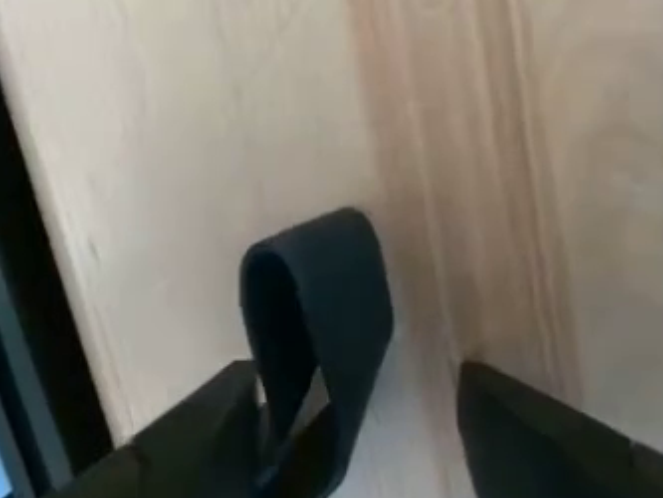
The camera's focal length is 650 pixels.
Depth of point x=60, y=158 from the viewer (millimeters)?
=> That's 106 millimeters.
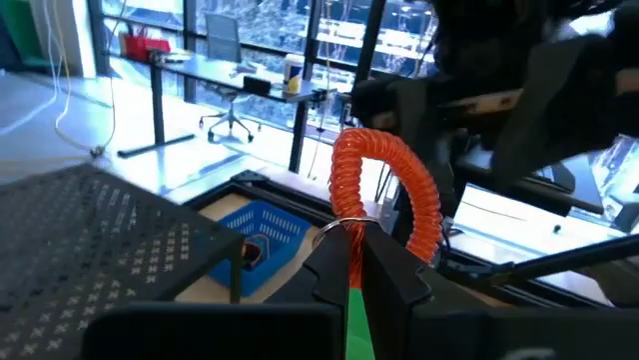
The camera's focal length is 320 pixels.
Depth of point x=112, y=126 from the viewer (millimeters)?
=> That's 2996 millimeters.
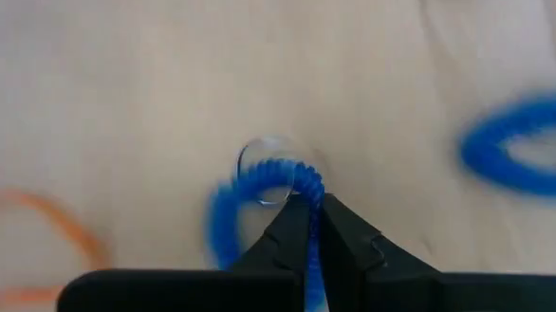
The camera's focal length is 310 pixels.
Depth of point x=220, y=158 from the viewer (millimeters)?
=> That's 119 millimeters.
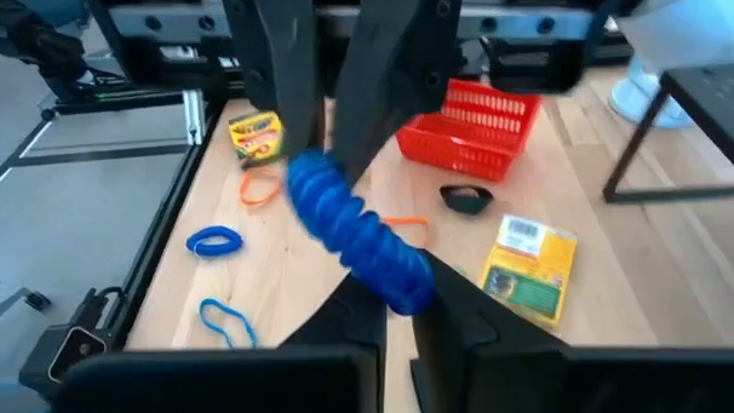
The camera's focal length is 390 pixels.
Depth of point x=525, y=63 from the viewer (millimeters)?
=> That's 157 millimeters.
